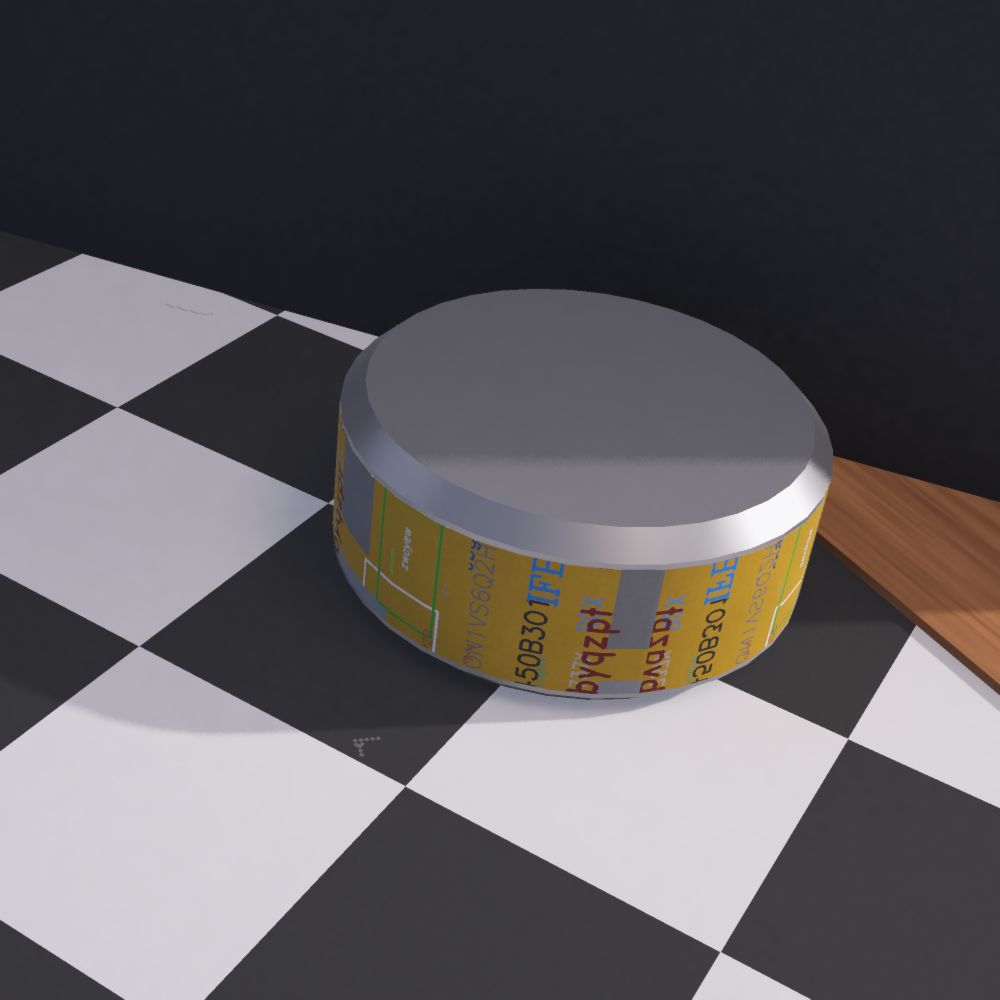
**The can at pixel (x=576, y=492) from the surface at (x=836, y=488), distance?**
About 90mm, straight-line.

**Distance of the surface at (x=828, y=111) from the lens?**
It's roughly 278mm from the lens.

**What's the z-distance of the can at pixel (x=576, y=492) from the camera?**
The camera is 233mm from the can at pixel (x=576, y=492).

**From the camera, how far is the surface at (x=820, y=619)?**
Looks like 271mm.

